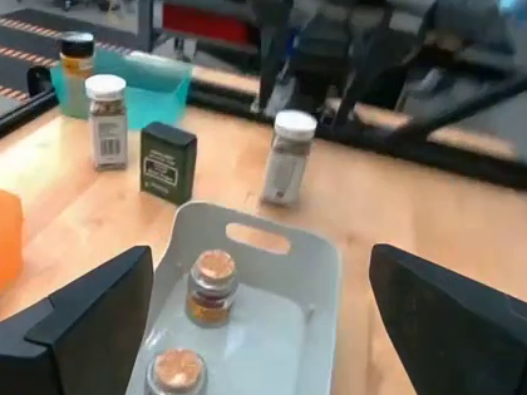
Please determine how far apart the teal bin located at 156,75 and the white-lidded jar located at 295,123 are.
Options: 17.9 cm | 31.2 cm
31.2 cm

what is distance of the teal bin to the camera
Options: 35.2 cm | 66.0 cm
66.0 cm

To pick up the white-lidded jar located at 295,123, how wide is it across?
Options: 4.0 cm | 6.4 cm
4.0 cm

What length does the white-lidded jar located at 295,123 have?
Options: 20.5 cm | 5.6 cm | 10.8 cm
10.8 cm

